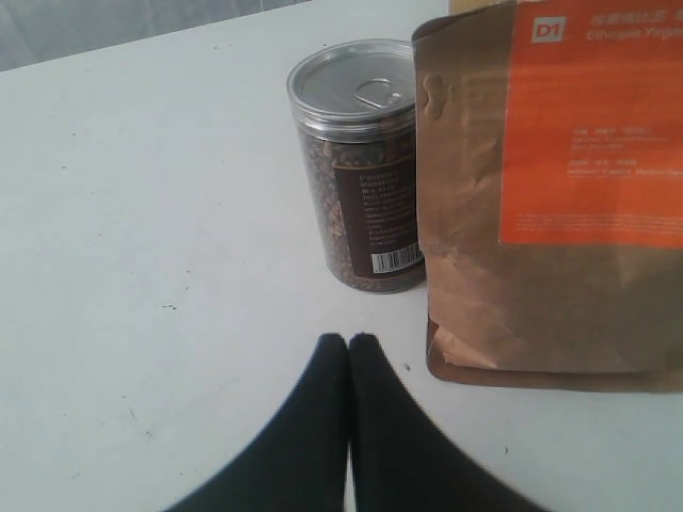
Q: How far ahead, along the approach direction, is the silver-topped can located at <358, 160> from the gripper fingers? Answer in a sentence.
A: That'd be 5.3 inches.
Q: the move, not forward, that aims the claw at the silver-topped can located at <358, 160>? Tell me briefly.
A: Roughly 0.3 inches to the right and 0.7 inches up.
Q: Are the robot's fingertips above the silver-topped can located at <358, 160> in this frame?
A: No.
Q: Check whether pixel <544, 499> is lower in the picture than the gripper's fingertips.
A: Yes.
